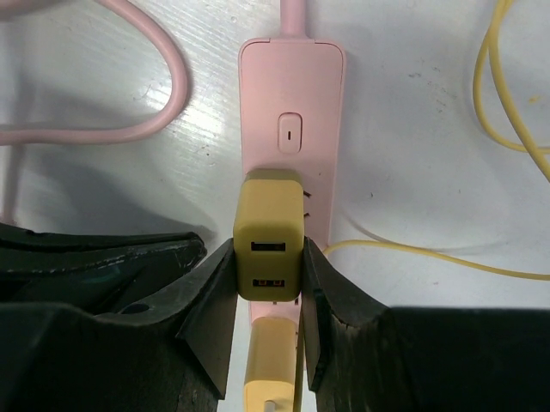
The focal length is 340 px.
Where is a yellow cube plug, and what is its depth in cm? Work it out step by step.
Pixel: (270, 225)
Edge pixels: (234, 240), (303, 240)
Apparent span = 303 - 234 = 69 px
True span ≈ 2.6 cm
Depth = focal length * true span / apparent span = 340 * 2.6 / 69 = 12.8 cm
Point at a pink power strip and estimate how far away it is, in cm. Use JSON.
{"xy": [292, 93], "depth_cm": 13.5}
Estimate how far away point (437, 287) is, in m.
0.221
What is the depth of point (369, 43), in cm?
15.2
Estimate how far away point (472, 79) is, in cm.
15.8
